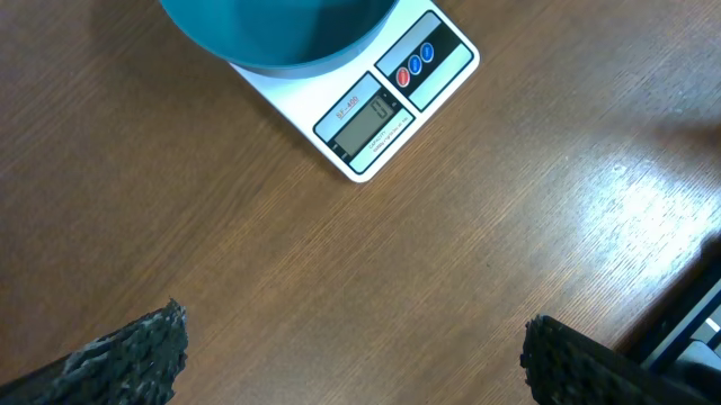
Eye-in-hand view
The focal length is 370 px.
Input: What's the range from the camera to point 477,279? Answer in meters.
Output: 0.31
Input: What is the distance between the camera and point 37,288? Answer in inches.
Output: 12
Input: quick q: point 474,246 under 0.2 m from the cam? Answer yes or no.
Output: No
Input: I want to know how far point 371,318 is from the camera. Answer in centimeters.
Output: 31
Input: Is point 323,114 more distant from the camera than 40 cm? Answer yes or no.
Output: No
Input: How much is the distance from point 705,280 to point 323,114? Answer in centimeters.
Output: 35
